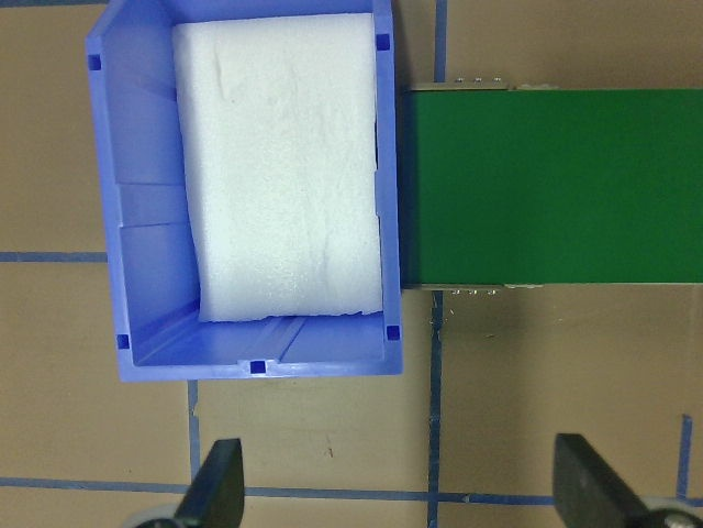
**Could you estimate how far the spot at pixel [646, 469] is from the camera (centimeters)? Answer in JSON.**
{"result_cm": 49.2}

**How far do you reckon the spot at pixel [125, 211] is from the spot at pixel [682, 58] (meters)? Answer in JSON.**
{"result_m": 0.475}

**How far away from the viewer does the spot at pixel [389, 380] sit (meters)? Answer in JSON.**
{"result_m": 0.492}

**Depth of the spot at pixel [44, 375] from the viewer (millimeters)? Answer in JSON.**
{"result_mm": 512}

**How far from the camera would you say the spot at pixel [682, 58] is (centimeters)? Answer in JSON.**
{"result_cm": 44.1}

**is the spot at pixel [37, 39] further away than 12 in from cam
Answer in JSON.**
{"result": true}

